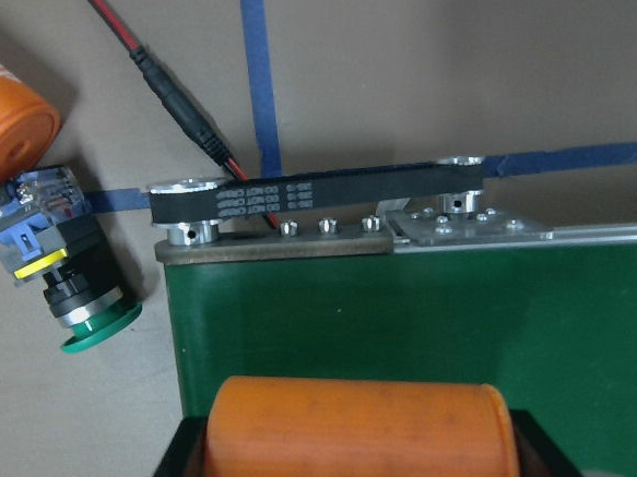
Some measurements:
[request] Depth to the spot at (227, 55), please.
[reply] 224 millimeters
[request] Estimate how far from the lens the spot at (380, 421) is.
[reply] 134 millimeters
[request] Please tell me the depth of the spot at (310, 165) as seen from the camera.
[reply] 234 millimeters
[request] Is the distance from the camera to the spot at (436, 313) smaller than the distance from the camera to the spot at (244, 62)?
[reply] Yes
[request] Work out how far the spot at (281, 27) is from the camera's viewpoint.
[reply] 222 millimeters
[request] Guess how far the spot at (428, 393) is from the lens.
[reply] 143 millimeters
